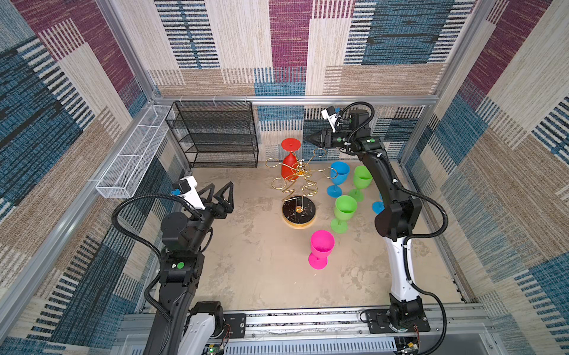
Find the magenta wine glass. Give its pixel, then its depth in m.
(322, 241), 0.796 m
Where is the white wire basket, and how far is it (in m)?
(124, 177), 0.722 m
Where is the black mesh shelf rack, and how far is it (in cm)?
(219, 133), 111.5 cm
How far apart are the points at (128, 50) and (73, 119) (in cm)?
34.5
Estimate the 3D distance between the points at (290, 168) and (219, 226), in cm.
43.4
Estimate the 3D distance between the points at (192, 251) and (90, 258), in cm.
37.6
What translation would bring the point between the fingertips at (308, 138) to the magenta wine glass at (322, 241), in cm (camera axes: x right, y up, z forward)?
4.6, -37.7, -6.0
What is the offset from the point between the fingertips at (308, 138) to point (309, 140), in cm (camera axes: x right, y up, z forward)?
0.1, -1.5, -3.5
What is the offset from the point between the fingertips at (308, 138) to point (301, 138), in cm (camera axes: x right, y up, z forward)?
-2.4, 0.7, 3.2
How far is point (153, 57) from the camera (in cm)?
83.3
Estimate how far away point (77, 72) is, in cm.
61.4
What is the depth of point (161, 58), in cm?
83.2
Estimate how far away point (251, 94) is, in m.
0.96
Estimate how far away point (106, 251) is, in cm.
71.1
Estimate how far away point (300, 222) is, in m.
0.98
